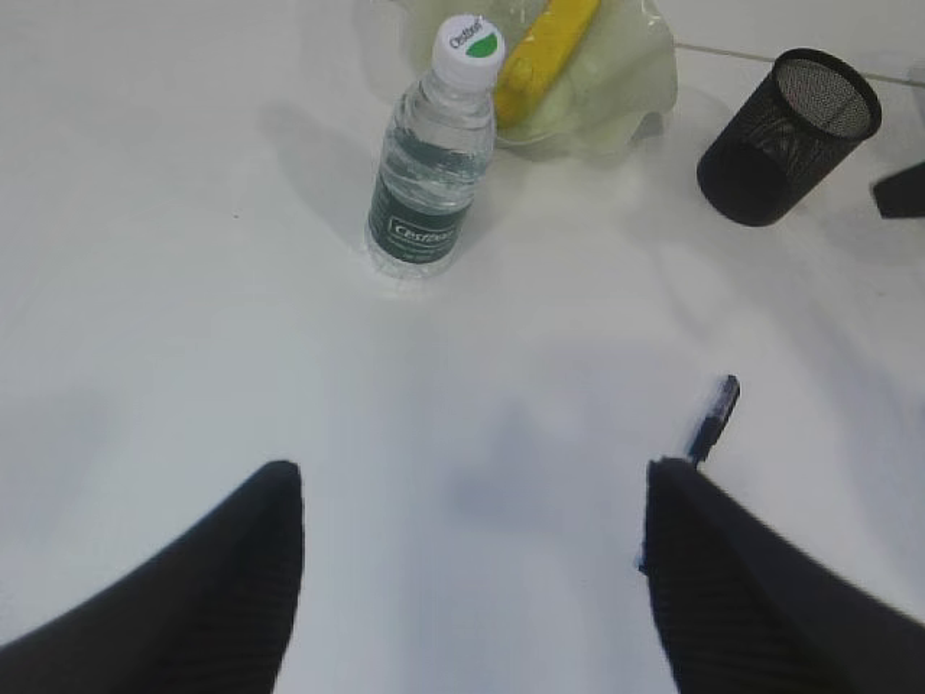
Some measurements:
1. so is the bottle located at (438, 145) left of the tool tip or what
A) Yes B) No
A
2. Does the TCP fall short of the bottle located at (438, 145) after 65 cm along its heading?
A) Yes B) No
B
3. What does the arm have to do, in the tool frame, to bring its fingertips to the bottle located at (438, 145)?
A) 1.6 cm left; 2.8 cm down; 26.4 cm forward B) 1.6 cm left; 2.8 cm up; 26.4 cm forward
B
